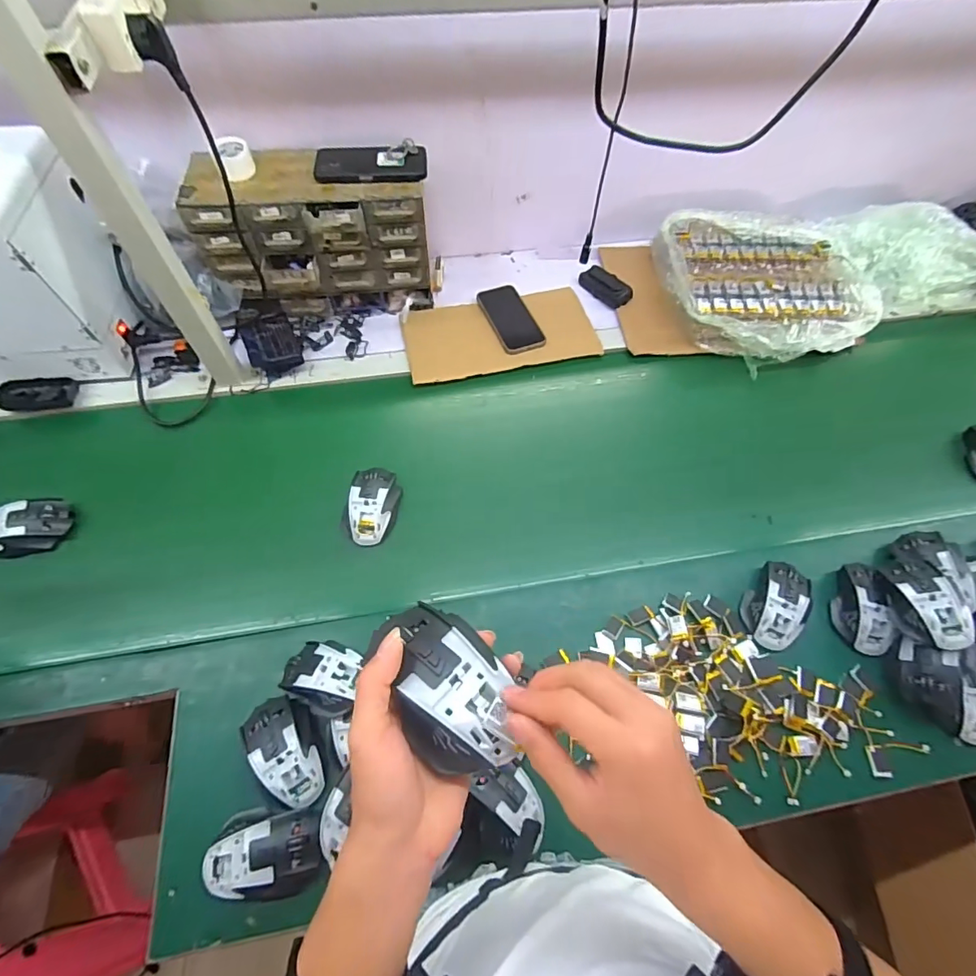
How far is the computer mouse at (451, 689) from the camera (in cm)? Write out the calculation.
Opposite edges: (409, 608), (493, 771)
Actual span parallel to the image plane ≈ 11.7 cm
Span in pixels = sqrt((493 - 409)^2 + (771 - 608)^2) = 183 px
Focal length ≈ 480 px
Distance from the camera = focal length * actual span / span in pixels = 480 * 11.7 / 183 = 30.7 cm
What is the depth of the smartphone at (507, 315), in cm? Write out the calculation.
Opposite edges: (492, 288), (529, 350)
Actual span parallel to the image plane ≈ 13.0 cm
Span in pixels = sqrt((529 - 492)^2 + (350 - 288)^2) = 72 px
Distance from the camera = focal length * actual span / span in pixels = 480 * 13.0 / 72 = 86.7 cm
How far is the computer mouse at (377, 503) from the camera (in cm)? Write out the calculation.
Opposite edges: (382, 468), (363, 547)
Actual span parallel to the image plane ≈ 11.5 cm
Span in pixels = sqrt((382 - 363)^2 + (547 - 468)^2) = 81 px
Distance from the camera = focal length * actual span / span in pixels = 480 * 11.5 / 81 = 68.1 cm
